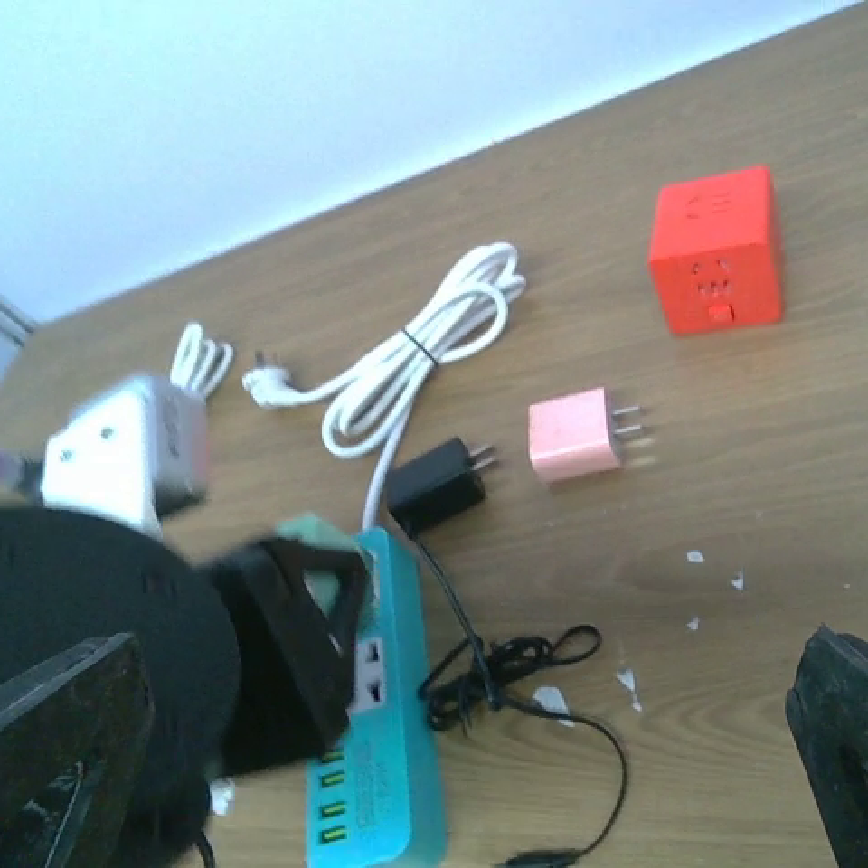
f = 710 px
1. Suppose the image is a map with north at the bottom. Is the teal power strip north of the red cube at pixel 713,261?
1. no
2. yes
2.
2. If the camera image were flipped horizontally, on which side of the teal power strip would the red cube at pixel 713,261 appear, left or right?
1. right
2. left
2.
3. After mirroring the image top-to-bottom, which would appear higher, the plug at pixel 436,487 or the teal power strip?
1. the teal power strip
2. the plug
1.
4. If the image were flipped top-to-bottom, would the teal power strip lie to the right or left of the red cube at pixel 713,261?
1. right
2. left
2.
